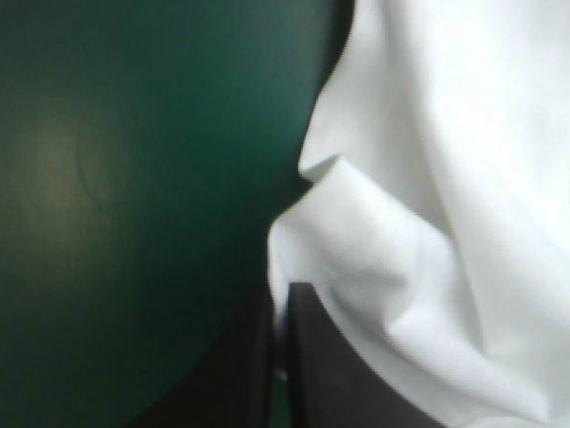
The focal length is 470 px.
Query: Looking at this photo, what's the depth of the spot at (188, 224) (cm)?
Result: About 14.2 centimetres from the camera.
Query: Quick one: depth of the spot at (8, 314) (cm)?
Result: Roughly 14.5 centimetres from the viewpoint.
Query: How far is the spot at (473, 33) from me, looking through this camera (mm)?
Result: I'd say 132 millimetres.
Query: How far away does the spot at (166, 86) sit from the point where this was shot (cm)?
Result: Approximately 13.2 centimetres.
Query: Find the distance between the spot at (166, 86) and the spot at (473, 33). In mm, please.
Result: Straight line: 88 millimetres.
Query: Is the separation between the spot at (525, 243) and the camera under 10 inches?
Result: yes
